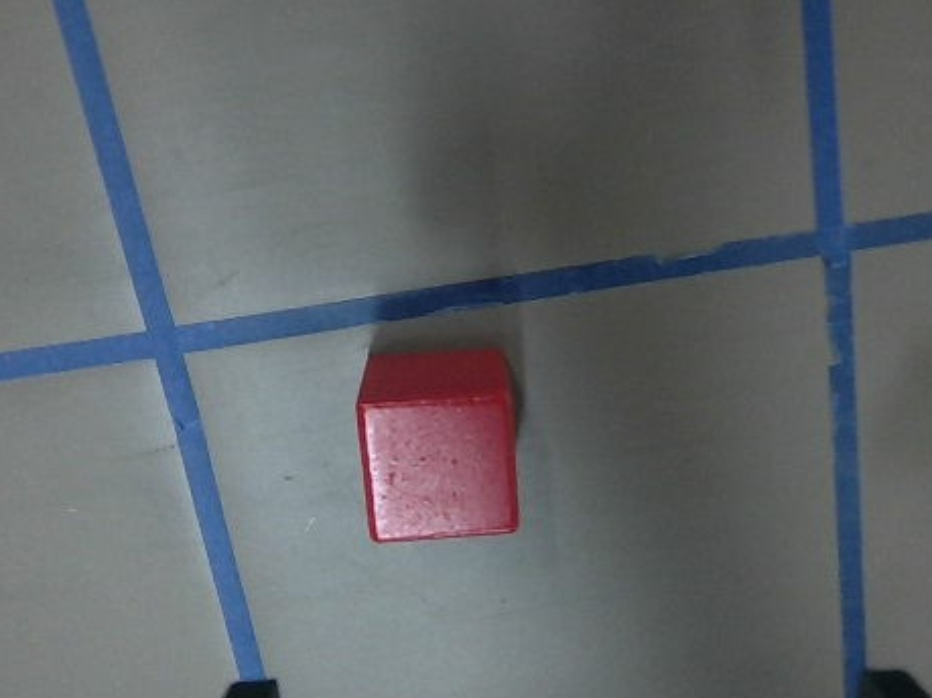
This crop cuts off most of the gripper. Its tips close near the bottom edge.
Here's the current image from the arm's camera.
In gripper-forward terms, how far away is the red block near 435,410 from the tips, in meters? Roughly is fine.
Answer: About 0.13 meters along the axis.
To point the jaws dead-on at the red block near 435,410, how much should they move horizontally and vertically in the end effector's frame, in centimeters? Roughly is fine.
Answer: Move the gripper 3 centimeters left and 3 centimeters up.
